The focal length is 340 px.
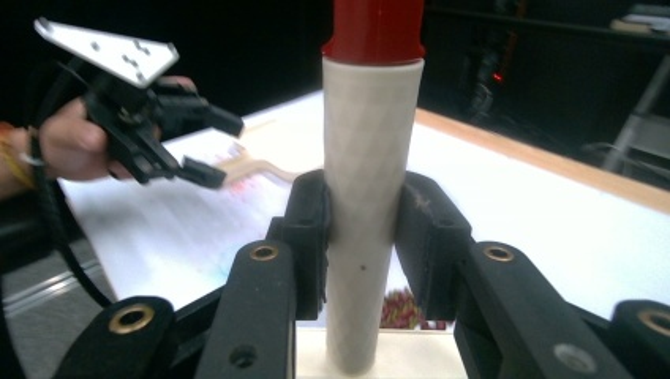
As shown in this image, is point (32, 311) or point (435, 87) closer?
point (32, 311)

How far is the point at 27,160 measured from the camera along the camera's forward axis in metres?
0.312

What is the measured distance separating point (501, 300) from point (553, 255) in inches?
13.72

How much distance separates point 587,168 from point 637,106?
1226mm

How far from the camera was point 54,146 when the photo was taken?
301mm

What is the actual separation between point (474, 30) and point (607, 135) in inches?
31.82

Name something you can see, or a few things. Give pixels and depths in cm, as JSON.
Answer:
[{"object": "handle", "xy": [367, 196], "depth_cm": 8.8}, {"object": "cap", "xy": [376, 27], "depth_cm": 7.0}]

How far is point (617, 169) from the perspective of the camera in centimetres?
147.6

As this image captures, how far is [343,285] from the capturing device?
10.4cm

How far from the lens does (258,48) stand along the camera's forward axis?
1338mm

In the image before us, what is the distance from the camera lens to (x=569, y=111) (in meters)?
1.645

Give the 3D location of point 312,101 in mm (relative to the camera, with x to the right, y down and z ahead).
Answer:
(-44, -172, 677)

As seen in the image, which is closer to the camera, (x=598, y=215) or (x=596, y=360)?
(x=596, y=360)

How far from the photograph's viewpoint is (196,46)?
1.169m

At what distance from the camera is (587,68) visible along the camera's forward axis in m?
1.538

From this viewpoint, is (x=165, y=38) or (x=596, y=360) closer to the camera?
(x=596, y=360)

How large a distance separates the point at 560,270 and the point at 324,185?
0.328 meters

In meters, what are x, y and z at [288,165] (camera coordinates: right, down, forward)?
(-0.065, -0.034, 0.484)
